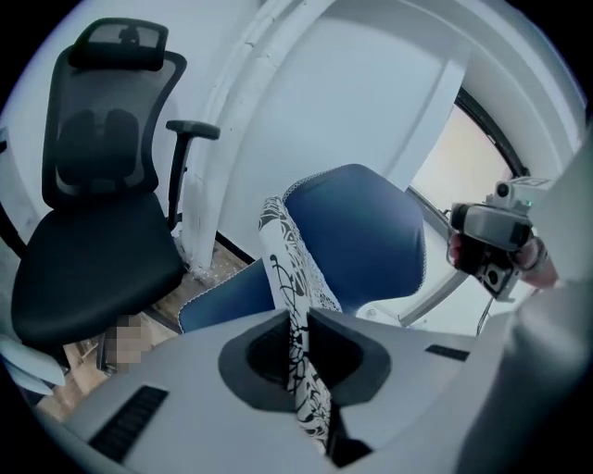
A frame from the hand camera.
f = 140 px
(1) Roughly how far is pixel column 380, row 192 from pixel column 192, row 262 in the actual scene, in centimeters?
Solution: 98 cm
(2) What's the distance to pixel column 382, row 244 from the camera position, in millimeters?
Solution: 353 mm
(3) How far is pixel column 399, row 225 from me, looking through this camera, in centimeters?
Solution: 34 cm
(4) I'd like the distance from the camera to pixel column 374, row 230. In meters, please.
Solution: 0.36 m
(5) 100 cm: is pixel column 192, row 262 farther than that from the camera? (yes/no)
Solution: no
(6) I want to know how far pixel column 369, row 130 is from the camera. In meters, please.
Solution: 0.44 m
